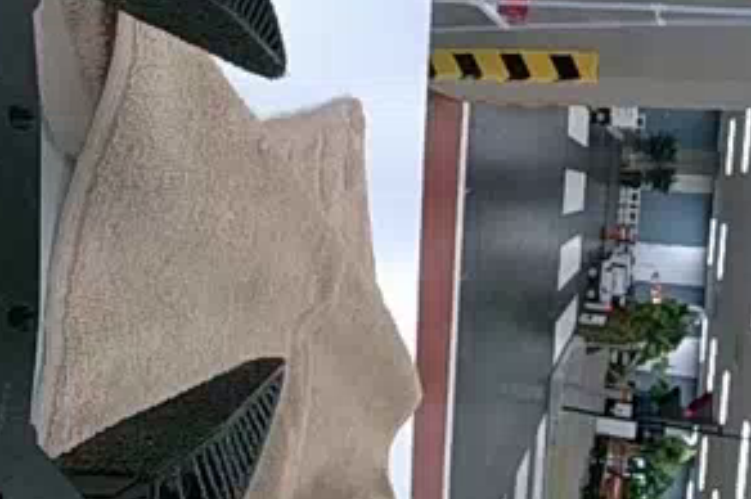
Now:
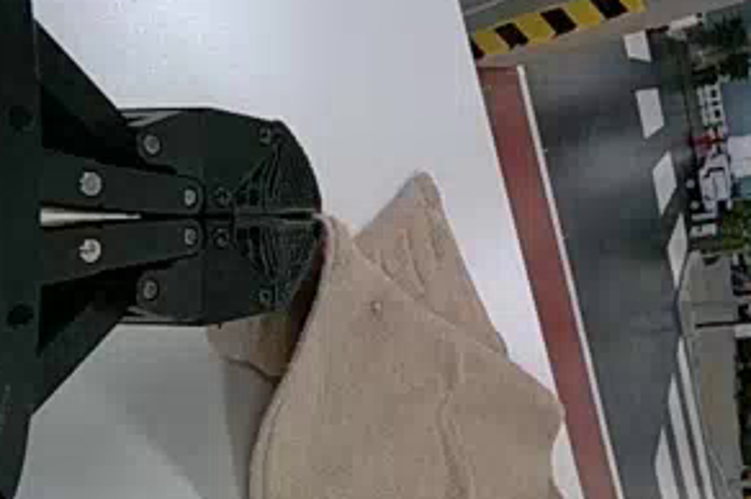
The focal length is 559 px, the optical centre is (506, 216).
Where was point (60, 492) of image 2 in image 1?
out of view
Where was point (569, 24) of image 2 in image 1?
[524, 72]
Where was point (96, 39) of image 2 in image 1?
out of view
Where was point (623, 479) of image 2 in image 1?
out of view
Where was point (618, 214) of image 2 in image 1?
[518, 277]
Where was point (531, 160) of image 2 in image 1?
[450, 195]
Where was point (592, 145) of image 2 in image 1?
[513, 203]
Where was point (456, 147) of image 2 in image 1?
[389, 72]
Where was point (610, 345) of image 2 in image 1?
[476, 402]
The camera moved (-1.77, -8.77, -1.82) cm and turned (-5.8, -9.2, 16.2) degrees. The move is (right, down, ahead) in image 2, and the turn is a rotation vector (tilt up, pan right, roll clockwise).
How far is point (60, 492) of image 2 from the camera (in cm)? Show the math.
Match in image 1: out of view, so can't triangulate
Depth ≈ 19.5 cm
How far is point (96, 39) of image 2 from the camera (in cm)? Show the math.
Match in image 1: out of view, so can't triangulate
Depth ≈ 23.1 cm
